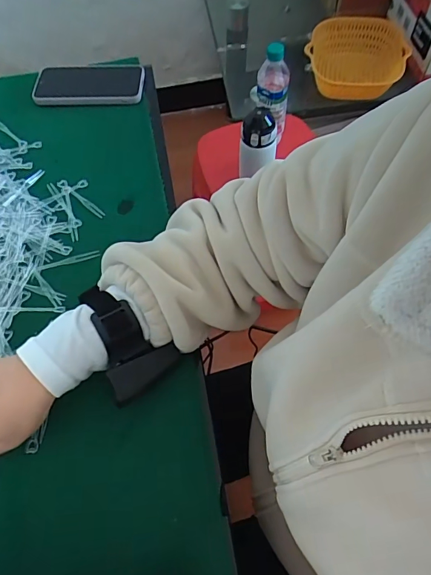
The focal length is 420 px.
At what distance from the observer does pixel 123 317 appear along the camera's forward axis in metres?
0.37

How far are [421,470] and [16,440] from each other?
0.30 m

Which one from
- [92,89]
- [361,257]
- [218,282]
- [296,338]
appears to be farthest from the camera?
[92,89]

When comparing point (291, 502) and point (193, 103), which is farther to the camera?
point (193, 103)

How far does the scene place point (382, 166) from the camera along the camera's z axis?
0.26 metres

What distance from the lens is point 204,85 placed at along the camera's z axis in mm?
1568

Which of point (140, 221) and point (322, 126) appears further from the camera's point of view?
point (322, 126)

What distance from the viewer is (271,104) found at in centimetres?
83.3

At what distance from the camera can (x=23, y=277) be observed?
0.46 m

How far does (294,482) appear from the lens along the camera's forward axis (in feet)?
1.00

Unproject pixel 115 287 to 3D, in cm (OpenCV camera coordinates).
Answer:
(-9.2, 0.0, 38.4)

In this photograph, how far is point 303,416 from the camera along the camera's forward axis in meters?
0.30

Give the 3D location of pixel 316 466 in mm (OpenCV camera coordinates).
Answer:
(68, 121, 282)

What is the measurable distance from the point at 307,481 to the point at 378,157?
0.22 metres

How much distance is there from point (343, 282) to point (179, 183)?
1282 millimetres

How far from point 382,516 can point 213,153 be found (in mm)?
842

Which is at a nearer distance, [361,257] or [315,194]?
[361,257]

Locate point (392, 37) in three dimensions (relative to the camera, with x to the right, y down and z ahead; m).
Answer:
(0.450, -0.635, 1.057)

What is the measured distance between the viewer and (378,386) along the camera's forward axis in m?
0.25

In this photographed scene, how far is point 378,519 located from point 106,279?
0.951 feet

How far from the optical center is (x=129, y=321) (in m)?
0.37

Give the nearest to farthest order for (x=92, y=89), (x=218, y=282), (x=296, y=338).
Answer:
(x=296, y=338) → (x=218, y=282) → (x=92, y=89)

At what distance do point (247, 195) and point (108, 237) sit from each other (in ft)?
0.62
